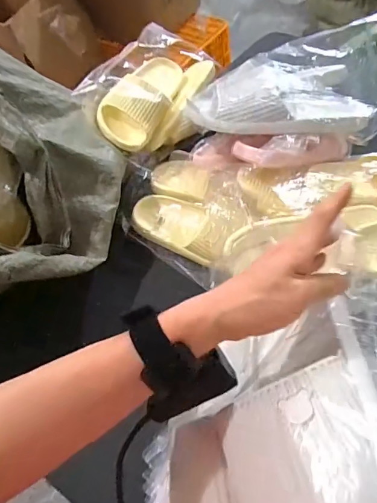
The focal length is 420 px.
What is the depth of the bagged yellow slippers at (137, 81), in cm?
76.3
